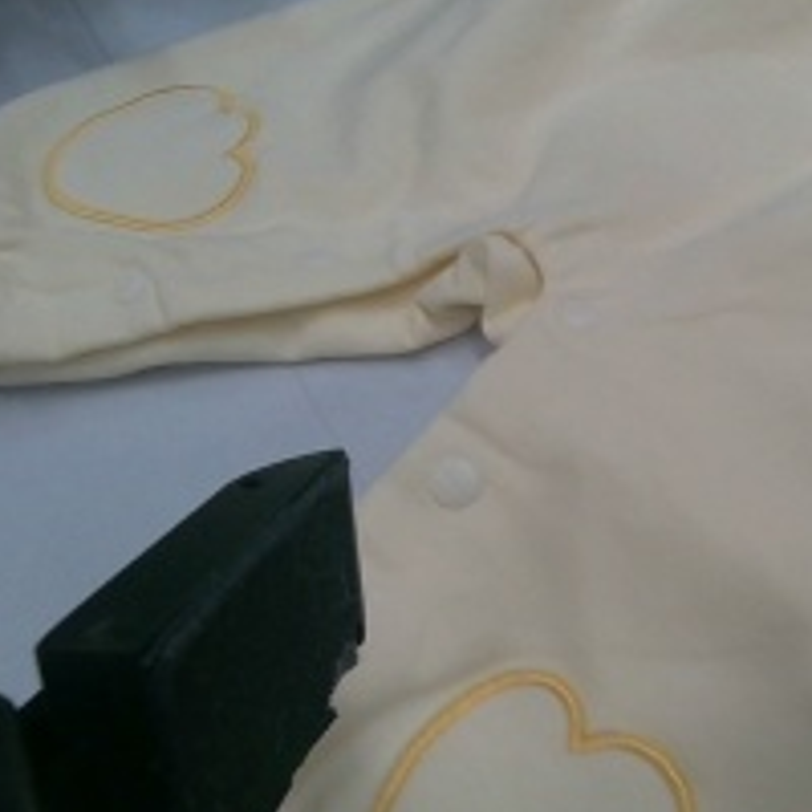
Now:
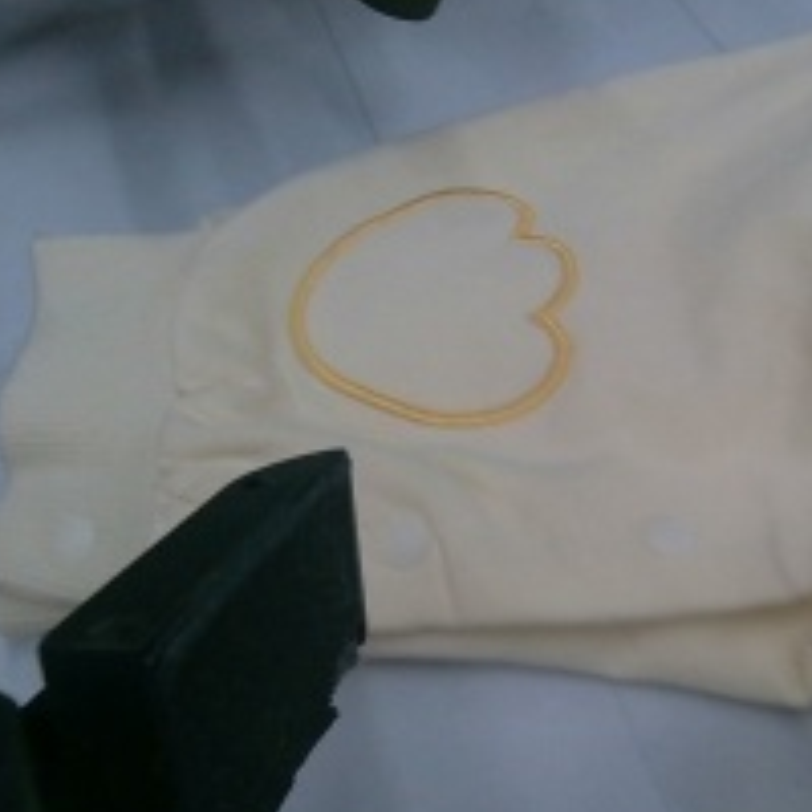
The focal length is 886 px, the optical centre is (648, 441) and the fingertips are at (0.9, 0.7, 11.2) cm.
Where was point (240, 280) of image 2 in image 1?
out of view
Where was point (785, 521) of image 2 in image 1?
[401, 241]
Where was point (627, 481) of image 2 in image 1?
[291, 235]
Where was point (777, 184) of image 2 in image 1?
[402, 49]
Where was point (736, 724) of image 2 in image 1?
[376, 372]
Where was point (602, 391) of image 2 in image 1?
[276, 189]
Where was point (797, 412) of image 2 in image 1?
[412, 181]
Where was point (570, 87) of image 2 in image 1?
[259, 12]
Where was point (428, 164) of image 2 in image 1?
[148, 73]
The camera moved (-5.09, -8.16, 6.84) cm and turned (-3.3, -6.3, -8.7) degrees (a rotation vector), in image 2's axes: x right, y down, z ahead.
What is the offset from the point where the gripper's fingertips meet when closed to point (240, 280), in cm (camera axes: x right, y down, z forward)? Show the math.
In image 1: out of view, so can't triangulate
Depth ≈ 18.6 cm
Right of the camera = (x − centre x) × depth ÷ focal length = (240 − 648) × 18.6 ÷ 886 = -8.6 cm
Down from the camera = (y − centre y) × depth ÷ focal length = (280 − 441) × 18.6 ÷ 886 = -3.4 cm
Offset = (right, down, depth) − fingertips = (-8.6, -3.4, 18.6) − (0.9, 0.7, 11.2) = (-9.5, -4.1, 7.4) cm
Would the fingertips close on that exact spot? no
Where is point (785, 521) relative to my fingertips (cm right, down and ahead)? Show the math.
In image 1: (401, 241)
Lens distortion: small
Without the rotation = (401, 241) rotated by (3.3, 6.3, 8.7) degrees = (536, 164)
Parallax in y = 164 − 521 = -357 px
Pixels from centre = 164 − 441 = -277 px
Depth = (focal length × move down − pixels from centre × move ahead) ÷ parallax = (886 × (-8.16) − (-277) × 6.84) ÷ (-357) = (-7229.76 − (-1894.68)) ÷ (-357) = -5335.08 ÷ (-357) = 14.9 cm
Right of the camera = (x − centre x) × depth ÷ focal length = (785 − 648) × 14.9 ÷ 886 = 2.3 cm
Down from the camera = (y − centre y) × depth ÷ focal length = (521 − 441) × 14.9 ÷ 886 = 1.3 cm
Offset = (right, down, depth) − fingertips = (2.3, 1.3, 14.9) − (0.9, 0.7, 11.2) = (1.4, 0.6, 3.7) cm
Would the fingertips close on that exact spot? no
